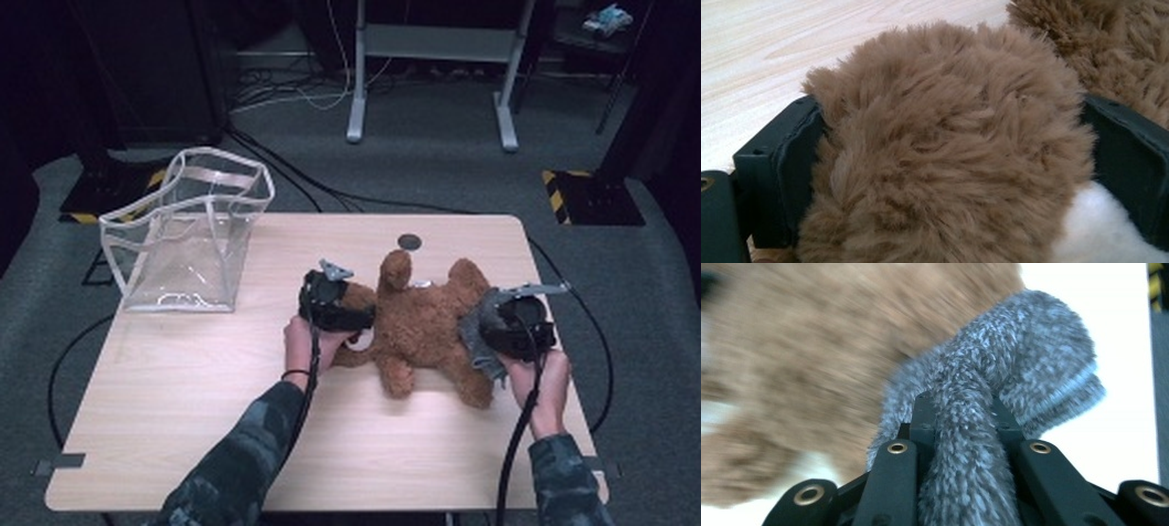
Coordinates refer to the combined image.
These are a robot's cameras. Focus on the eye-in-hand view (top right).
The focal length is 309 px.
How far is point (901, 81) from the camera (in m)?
0.09
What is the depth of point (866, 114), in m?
0.08
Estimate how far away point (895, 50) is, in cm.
9.3
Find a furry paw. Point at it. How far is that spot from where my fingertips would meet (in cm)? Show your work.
Where the fingertips would meet: pixel (951, 116), depth ≈ 11.4 cm
Furry paw: pixel (943, 140), depth ≈ 8.0 cm
Forward = object depth − fingertip depth = 8.0 − 11.4 = -3.4 cm
Right of the fingertips ≈ -0.5 cm
Down from the fingertips ≈ 0.4 cm
Total distance = √(forward² + right² + down²) = √((-3.4)² + (-0.5)² + 0.4²) = 3.5 cm
